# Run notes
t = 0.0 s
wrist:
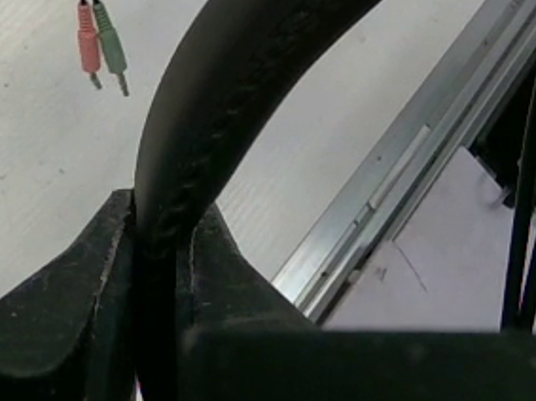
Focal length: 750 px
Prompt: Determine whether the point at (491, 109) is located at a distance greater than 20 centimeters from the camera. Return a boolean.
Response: True

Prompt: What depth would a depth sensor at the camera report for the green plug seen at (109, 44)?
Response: 41.7 centimeters.

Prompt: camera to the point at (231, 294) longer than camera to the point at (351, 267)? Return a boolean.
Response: False

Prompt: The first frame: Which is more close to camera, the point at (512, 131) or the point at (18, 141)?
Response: The point at (18, 141).

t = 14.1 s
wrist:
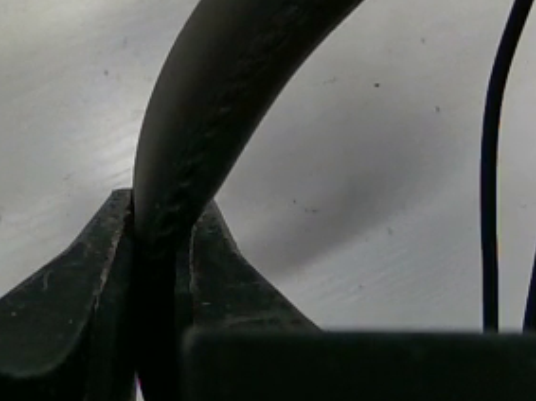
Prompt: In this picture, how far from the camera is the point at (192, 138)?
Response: 10.2 centimeters.

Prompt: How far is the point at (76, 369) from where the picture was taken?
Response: 6.6 centimeters.

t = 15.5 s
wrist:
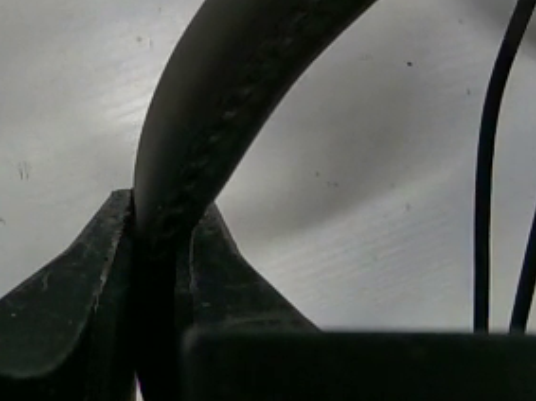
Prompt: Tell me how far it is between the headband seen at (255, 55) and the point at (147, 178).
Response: 2.6 centimeters.

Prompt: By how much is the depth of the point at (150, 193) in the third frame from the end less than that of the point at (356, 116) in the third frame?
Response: 16.3 centimeters.

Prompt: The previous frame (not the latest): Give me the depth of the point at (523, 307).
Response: 32.3 centimeters.

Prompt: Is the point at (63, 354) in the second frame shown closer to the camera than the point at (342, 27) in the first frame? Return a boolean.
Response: True

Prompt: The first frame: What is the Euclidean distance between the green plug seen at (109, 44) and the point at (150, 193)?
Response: 32.9 centimeters.

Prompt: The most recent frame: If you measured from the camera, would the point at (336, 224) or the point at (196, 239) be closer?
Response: The point at (196, 239).

